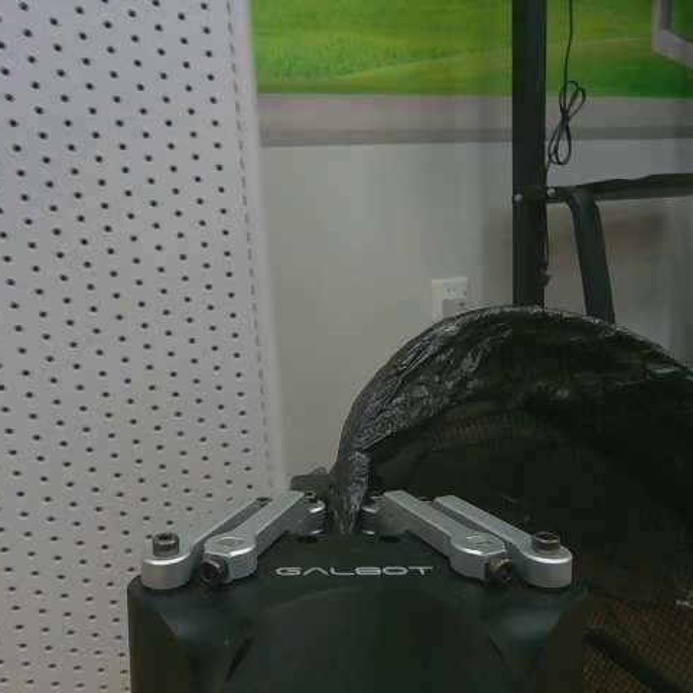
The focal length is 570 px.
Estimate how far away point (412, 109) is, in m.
1.04
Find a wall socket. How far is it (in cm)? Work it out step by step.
Location: (451, 292)
Edges: (433, 300), (469, 298)
Apparent size = sqrt((469 - 433)^2 + (300 - 298)^2) = 36 px
Actual size: about 7.5 cm
Depth = focal length * actual size / apparent size = 570 * 7.5 / 36 = 118.8 cm
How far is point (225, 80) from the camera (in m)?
0.42
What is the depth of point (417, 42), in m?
1.02
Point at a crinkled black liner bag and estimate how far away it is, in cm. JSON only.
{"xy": [556, 419], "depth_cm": 28.4}
